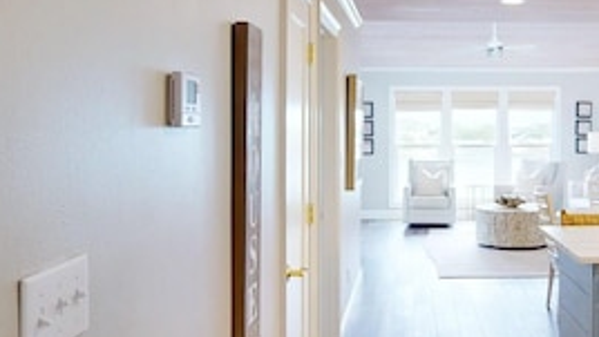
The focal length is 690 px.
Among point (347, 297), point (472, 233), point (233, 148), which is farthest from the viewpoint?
point (472, 233)

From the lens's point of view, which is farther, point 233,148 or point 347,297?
point 347,297

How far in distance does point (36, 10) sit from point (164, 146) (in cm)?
50

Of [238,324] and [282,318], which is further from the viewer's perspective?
[282,318]

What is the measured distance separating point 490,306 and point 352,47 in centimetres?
231

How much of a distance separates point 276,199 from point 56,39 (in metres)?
1.53

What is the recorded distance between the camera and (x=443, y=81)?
10.2 meters

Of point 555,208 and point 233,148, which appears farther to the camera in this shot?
point 555,208

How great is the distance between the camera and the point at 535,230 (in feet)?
25.1

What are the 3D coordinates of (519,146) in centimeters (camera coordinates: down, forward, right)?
(-33, 1011, 335)

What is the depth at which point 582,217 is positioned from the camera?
399cm

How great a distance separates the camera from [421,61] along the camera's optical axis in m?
9.68

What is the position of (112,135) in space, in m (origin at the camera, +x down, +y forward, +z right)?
(-0.06, 1.17, -0.28)

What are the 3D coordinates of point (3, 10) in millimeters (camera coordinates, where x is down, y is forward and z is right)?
(-184, 868, -329)

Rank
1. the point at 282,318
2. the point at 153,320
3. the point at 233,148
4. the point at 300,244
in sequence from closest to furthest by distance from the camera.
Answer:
the point at 153,320
the point at 233,148
the point at 282,318
the point at 300,244

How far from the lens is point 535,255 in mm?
7311

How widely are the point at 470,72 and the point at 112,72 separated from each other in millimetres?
9398

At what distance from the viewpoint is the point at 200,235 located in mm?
1664

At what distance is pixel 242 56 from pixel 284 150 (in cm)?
75

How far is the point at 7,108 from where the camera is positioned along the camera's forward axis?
0.88 m

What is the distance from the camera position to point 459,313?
206 inches

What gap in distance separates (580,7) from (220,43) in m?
4.10

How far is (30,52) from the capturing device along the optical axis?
93 cm
